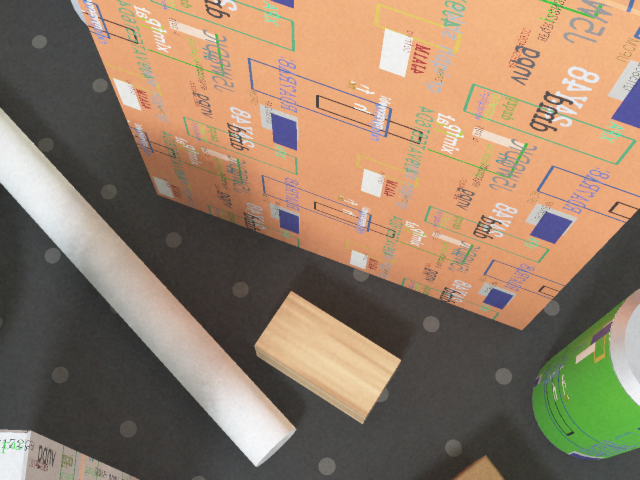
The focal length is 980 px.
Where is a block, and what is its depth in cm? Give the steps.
Location: (326, 357)
Edge pixels: (271, 321), (381, 391)
Apparent size = sqrt((381 - 271)^2 + (391 - 321)^2) = 130 px
True size ≈ 6.0 cm
Depth = focal length * true size / apparent size = 980 * 6.0 / 130 = 45.2 cm
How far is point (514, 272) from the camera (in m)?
0.410
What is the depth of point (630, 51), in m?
0.237
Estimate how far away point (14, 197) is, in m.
0.485
